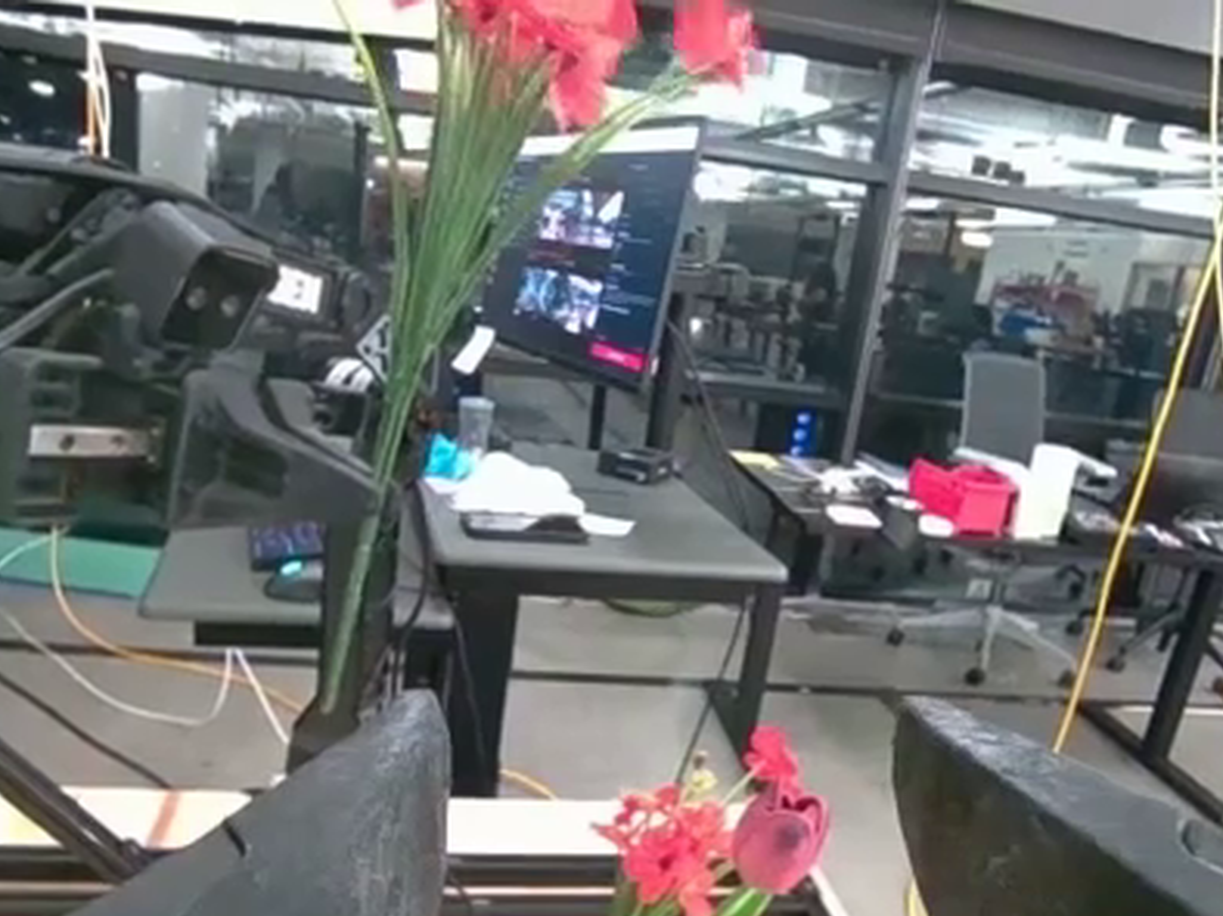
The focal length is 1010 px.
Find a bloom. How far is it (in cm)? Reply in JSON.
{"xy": [783, 824], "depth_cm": 41.8}
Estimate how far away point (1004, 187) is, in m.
3.688
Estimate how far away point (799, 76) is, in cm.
347.9
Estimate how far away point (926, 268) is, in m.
3.747
